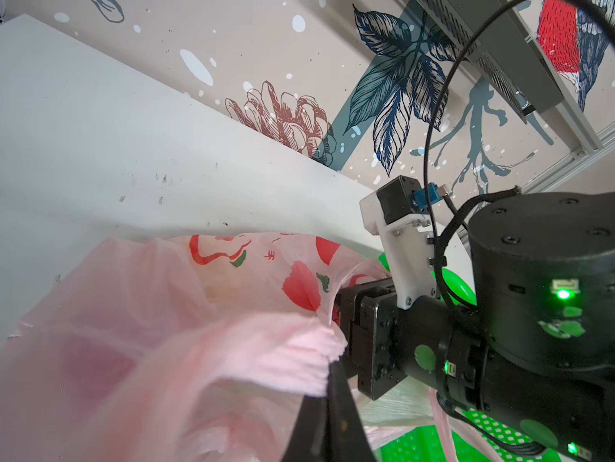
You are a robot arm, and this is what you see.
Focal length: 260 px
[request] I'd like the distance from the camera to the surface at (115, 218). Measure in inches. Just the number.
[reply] 12.2
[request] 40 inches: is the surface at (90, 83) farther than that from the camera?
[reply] No
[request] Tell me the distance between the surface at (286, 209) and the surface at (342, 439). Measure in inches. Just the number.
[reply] 16.8
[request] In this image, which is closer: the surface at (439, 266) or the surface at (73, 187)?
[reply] surface at (439, 266)
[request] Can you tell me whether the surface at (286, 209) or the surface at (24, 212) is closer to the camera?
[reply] surface at (24, 212)
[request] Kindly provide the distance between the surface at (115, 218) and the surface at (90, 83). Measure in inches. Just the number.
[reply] 9.1
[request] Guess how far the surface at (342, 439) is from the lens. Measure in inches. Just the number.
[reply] 2.4
